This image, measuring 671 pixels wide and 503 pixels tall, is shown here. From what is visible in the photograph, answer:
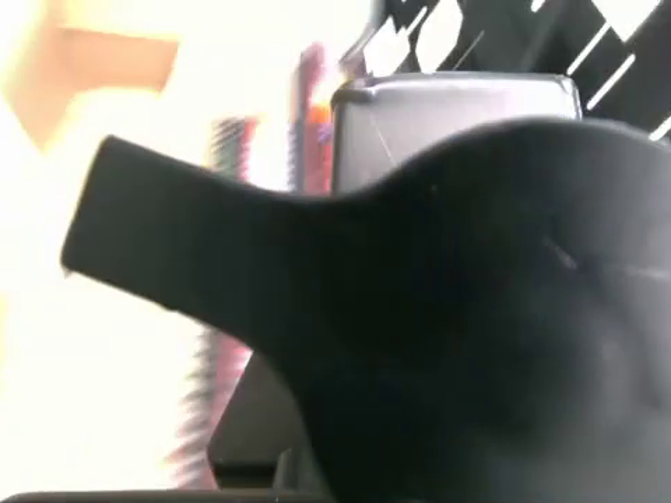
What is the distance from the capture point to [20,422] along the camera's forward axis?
2.101ft

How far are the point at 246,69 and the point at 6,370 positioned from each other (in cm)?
75.4

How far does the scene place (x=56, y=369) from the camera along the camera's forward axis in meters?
0.683

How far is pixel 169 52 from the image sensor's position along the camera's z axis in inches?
39.48

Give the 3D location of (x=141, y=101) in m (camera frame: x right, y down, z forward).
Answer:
(-0.410, -0.322, 1.019)

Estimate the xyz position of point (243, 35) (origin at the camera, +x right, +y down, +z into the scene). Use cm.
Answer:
(-23.7, -57.0, 123.2)

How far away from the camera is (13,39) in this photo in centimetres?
77.3

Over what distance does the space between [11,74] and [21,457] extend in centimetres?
57.7

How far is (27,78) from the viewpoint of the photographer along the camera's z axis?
0.814m

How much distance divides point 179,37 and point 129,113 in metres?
0.193

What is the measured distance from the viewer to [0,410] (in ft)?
2.123

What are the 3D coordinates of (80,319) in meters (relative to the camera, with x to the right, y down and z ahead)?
(-0.381, 0.102, 0.727)

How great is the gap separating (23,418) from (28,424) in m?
0.011

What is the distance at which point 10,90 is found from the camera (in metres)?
0.769

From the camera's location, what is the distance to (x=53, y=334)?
0.714m

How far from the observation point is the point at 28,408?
65.0 centimetres
